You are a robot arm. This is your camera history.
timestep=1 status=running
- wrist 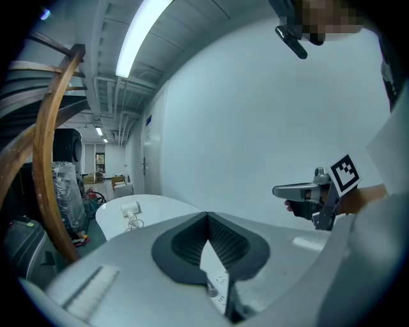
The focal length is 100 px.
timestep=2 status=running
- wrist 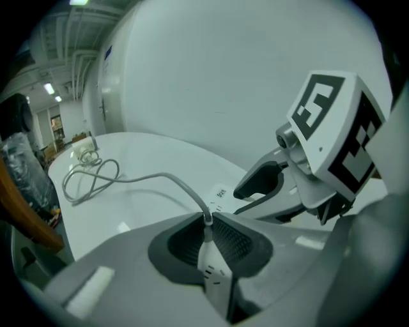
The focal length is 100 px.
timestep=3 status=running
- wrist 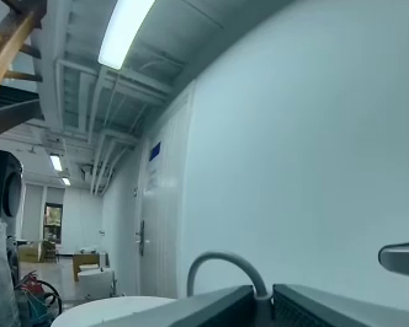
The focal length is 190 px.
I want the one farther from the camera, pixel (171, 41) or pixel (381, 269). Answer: Pixel (171, 41).
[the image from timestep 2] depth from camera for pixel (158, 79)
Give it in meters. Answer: Roughly 0.384 m.
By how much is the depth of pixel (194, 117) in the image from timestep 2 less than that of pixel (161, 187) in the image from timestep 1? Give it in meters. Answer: 0.591 m.
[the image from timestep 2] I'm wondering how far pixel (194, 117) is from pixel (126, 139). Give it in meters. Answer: Roughly 0.408 m.
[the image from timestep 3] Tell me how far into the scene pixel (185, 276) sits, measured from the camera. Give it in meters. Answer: Roughly 0.902 m.
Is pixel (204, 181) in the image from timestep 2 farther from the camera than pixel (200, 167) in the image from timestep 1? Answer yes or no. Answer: No.
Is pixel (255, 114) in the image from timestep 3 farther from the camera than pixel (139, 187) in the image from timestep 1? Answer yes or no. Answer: No.
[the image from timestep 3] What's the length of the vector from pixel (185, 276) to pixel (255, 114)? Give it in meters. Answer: Roughly 0.875 m.
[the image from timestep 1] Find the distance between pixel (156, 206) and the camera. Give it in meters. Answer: Roughly 0.613 m.
